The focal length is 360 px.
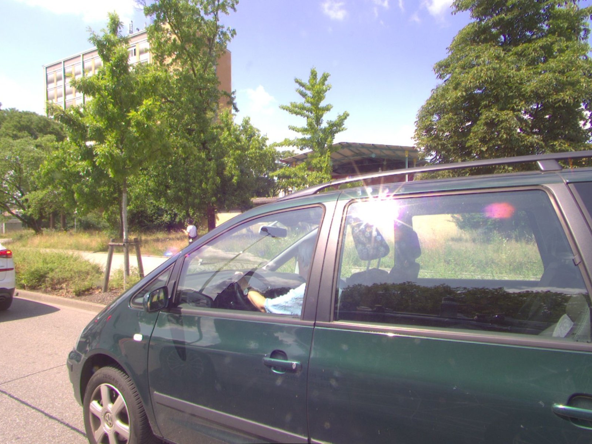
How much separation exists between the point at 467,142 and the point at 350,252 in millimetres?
13876

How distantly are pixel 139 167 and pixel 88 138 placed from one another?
3.89 ft

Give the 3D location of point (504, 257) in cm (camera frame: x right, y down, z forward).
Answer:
(81, 13, 144)

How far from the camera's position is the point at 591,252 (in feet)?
4.08

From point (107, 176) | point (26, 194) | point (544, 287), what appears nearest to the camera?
point (544, 287)

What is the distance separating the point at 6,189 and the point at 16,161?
8.82ft

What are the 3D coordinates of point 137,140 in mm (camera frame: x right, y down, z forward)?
(-3143, -1548, 7108)

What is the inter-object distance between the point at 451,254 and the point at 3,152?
36481 millimetres

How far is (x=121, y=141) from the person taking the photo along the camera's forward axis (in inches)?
309

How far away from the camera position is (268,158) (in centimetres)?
1772

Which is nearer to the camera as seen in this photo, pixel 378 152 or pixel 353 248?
pixel 353 248

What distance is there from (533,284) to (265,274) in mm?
2142

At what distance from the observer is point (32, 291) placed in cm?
846

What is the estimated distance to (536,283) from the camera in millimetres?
2539

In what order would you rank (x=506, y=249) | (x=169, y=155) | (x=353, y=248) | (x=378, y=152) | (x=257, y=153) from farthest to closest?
(x=378, y=152) → (x=257, y=153) → (x=169, y=155) → (x=353, y=248) → (x=506, y=249)

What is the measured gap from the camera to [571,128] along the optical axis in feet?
40.5

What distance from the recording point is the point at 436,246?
4.83 ft

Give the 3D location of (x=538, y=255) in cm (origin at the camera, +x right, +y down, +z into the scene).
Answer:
(91, 12, 140)

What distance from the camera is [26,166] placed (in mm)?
25975

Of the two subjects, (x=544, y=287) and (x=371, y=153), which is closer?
(x=544, y=287)

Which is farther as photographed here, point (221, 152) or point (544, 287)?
point (221, 152)

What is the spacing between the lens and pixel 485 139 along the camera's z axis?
14.0m

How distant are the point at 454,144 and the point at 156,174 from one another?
1513 cm
